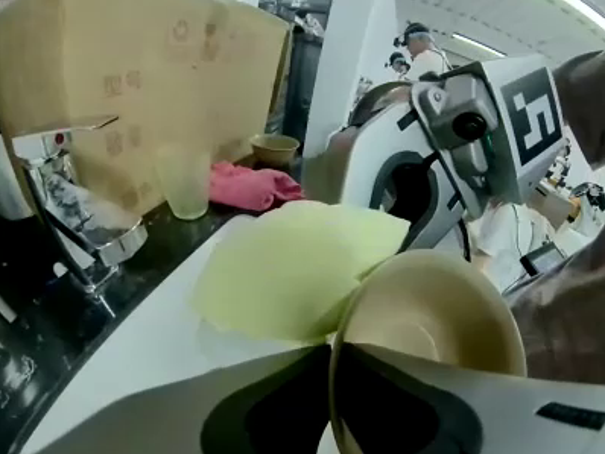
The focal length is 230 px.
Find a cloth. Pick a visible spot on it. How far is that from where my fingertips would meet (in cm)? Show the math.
Where the fingertips would meet: pixel (353, 330), depth ≈ 11.0 cm
Cloth: pixel (234, 186), depth ≈ 34.1 cm
Forward = object depth − fingertip depth = 34.1 − 11.0 = 23.1 cm
Right of the fingertips ≈ -17.0 cm
Down from the fingertips ≈ -11.5 cm
Total distance = √(forward² + right² + down²) = √(23.1² + (-17.0)² + (-11.5)²) = 30.9 cm
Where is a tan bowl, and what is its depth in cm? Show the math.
Pixel: (271, 151)
Opposite edges: (253, 147), (294, 153)
Span in the image = √((294 − 253)² + (153 − 147)²) = 41 px
Actual span ≈ 9.0 cm
Depth = focal length × actual span ÷ span in the image = 230 × 9.0 ÷ 41 = 50.5 cm
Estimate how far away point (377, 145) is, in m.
0.11
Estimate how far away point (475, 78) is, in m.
0.10
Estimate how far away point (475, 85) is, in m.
0.10
